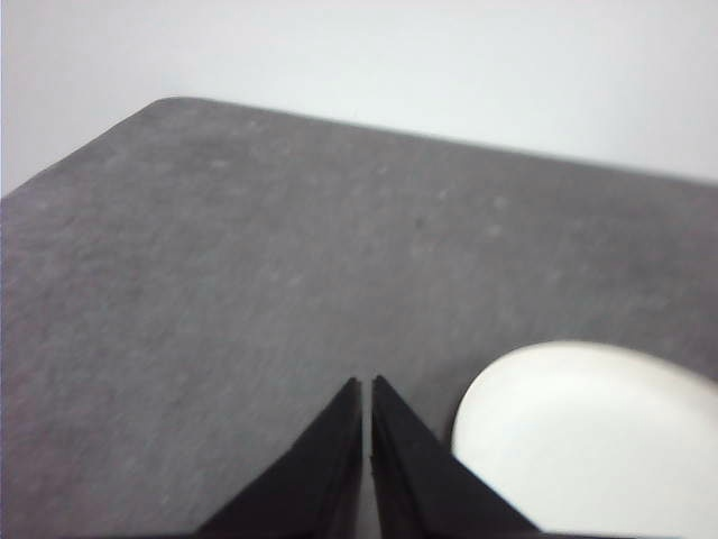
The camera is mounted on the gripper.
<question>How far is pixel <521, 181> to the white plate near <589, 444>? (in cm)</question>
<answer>Estimated: 41 cm.</answer>
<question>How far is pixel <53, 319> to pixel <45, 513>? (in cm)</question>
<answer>Estimated: 13 cm.</answer>
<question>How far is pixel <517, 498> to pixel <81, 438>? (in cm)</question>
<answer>Estimated: 21 cm.</answer>
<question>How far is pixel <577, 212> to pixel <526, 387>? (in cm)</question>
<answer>Estimated: 33 cm.</answer>
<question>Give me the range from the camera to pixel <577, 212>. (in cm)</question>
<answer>The depth is 57 cm.</answer>
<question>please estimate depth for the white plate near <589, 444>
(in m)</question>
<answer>Roughly 0.29 m.</answer>
